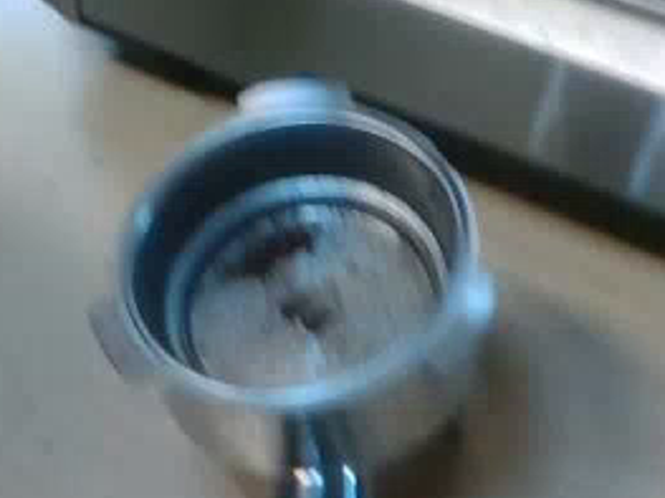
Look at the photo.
Determine the distance from the point at (160,312) to the point at (335,233).
[1] 3.5 centimeters
[2] 6.3 centimeters

1

Depth estimate for the point at (489,393), please.
[1] 30.3 centimeters
[2] 18.7 centimeters
[3] 49.0 centimeters

1

Which one's further back, the point at (436,347) or the point at (335,233)?
[1] the point at (436,347)
[2] the point at (335,233)

2

How far away does the point at (160,312) sit from the point where this was shot?
[1] 25.7 centimeters
[2] 47.5 centimeters
[3] 87.8 centimeters

1

Which lies at the greater depth: the point at (160,200) or the point at (481,127)?
[1] the point at (481,127)
[2] the point at (160,200)

1

Report the depth value at the point at (130,479).
[1] 43.9 centimeters
[2] 30.1 centimeters
[3] 63.9 centimeters
[4] 20.7 centimeters

2

